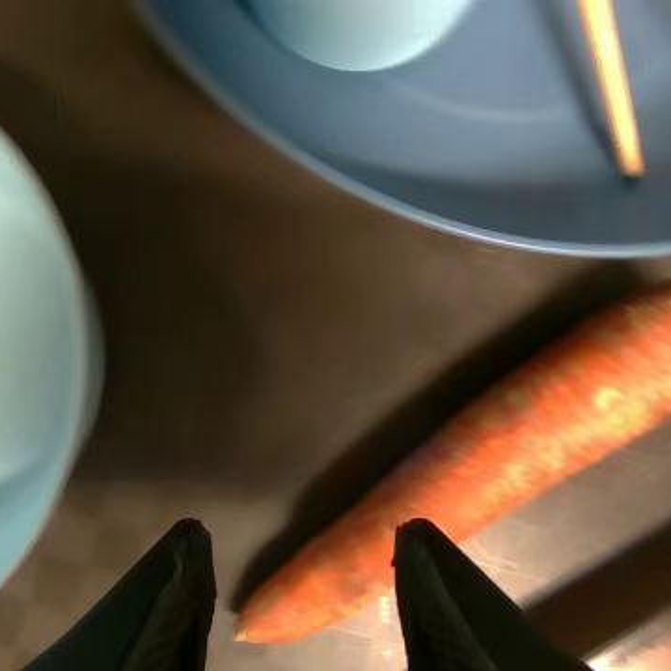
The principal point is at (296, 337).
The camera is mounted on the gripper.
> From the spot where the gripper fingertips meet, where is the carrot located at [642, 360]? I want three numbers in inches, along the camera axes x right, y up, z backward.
(3.0, 1.1, -1.3)
